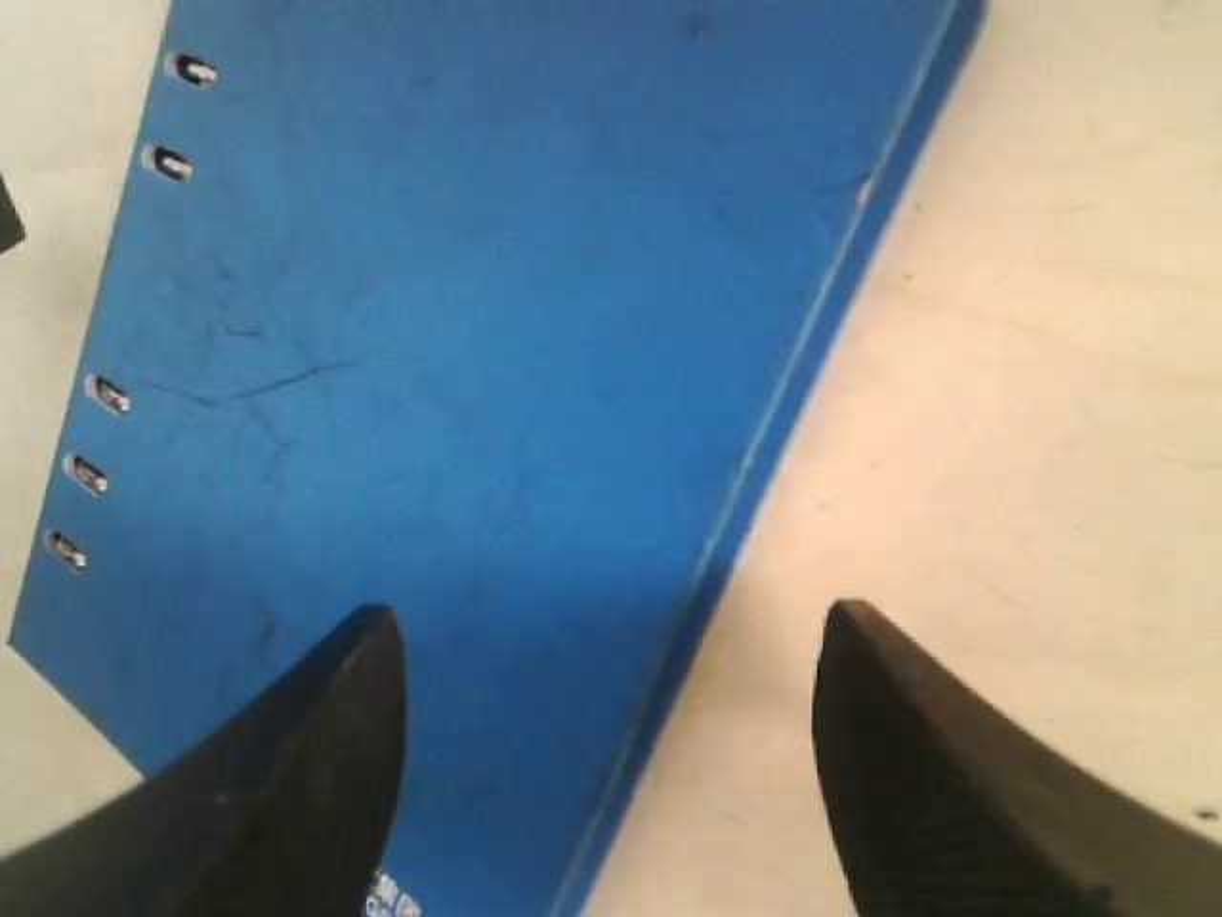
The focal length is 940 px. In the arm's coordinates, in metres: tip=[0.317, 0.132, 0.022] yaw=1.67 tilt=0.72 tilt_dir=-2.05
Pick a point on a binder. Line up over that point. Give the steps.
Binder: at (476, 342)
Going straight down, the gripper lands at: (685, 642)
Offset right in the picture ≈ -0.038 m
Offset up in the picture ≈ 0.044 m
Picture right, in the arm's axes = (cos(yaw), sin(yaw)) = (cos(1.67), sin(1.67)) = (-0.099, 0.995)
Picture up, in the arm's axes = (-sin(yaw), cos(yaw)) = (-0.995, -0.099)
Move = offset right · picture right + offset up · picture up = -0.038 · (-0.099, 0.995) + 0.044 · (-0.995, -0.099) = (-0.040, -0.042) m
Goal = tip + move = (0.317, 0.132) + (-0.040, -0.042) = (0.277, 0.090) m
Length of the move = √((-0.040)² + (-0.042)²) = 0.058 m
Lined up before moving (within 0.02 m)? 0.058 ≥ 0.02, so no
